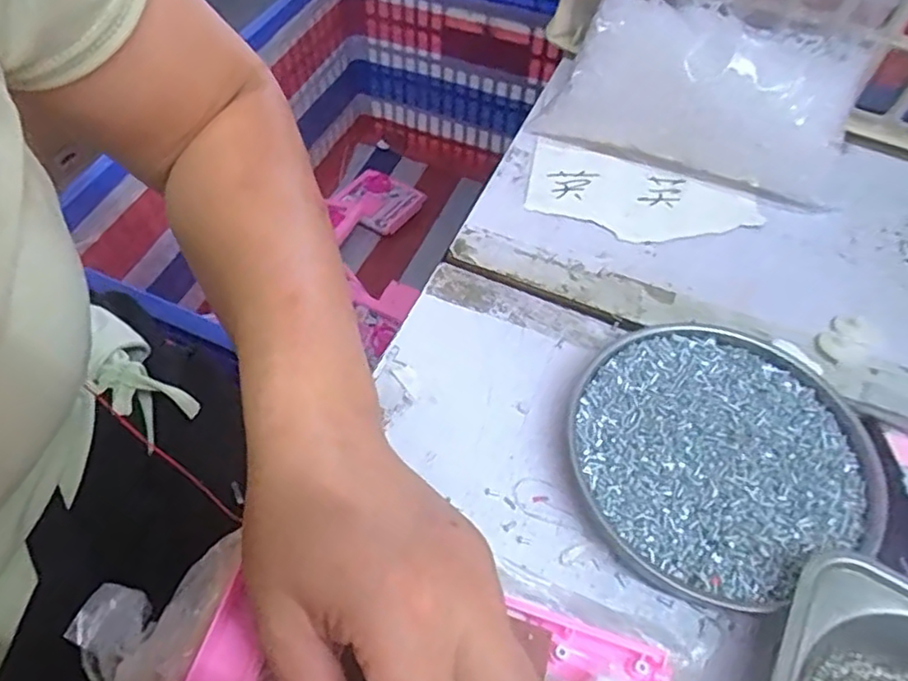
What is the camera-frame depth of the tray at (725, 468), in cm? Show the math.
Edges: (572, 468), (883, 468)
Real size across the line of sight ~ 14.9 cm
Size in pixels = 883 - 572 = 311 px
Focal length ~ 640 px
Depth = focal length * real size / size in pixels = 640 * 14.9 / 311 = 30.7 cm
